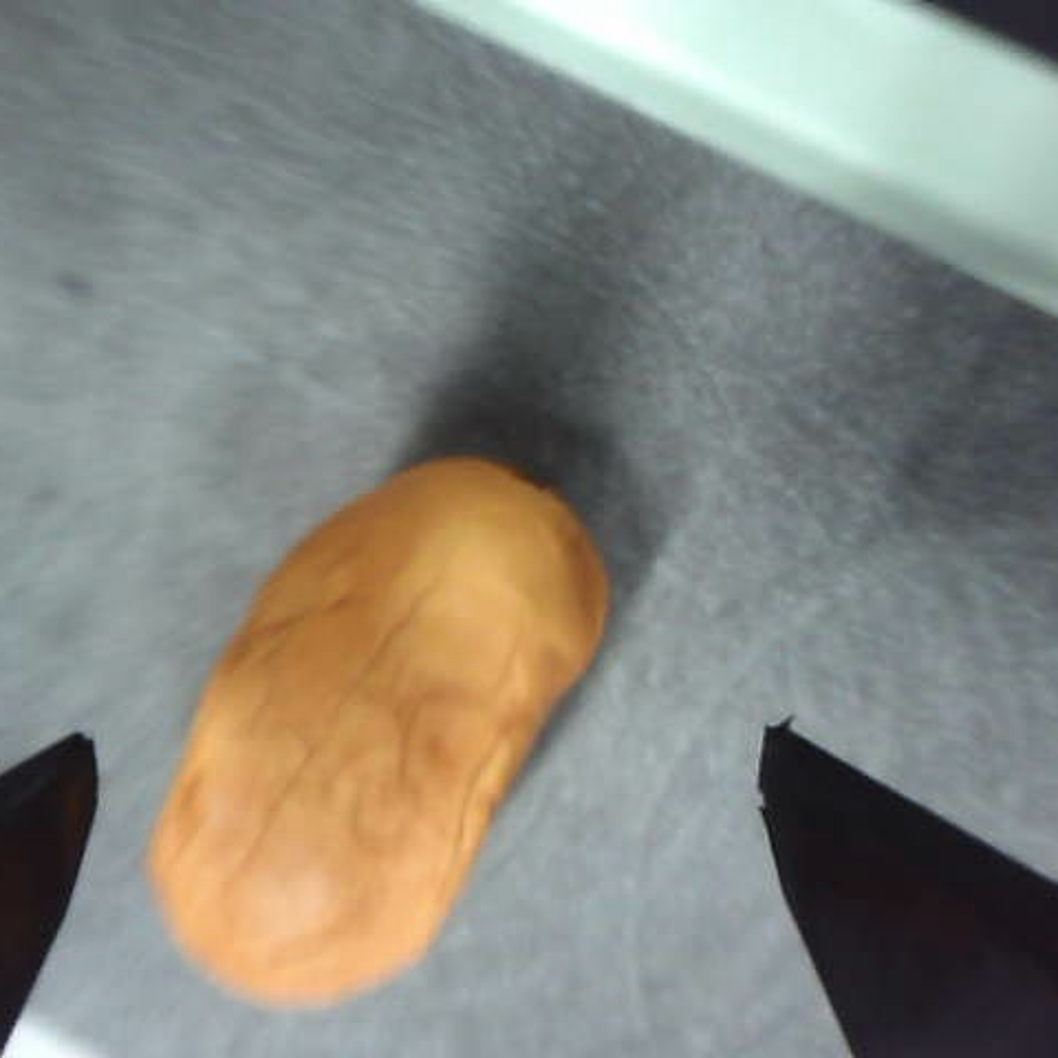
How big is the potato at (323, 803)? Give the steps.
Real size: about 8.6 cm
Edge pixels: (222, 984), (511, 471)
Size in pixels = sqrt((511 - 222)^2 + (984 - 471)^2) = 589 px
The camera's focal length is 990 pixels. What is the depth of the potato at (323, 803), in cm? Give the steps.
Distance from the camera = focal length * real size / size in pixels = 990 * 8.6 / 589 = 14.5 cm
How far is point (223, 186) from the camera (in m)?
0.174
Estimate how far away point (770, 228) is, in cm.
16.2
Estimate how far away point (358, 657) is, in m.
0.138
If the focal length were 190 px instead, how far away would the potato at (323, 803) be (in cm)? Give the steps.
Distance from the camera = focal length * real size / size in pixels = 190 * 8.6 / 589 = 2.8 cm
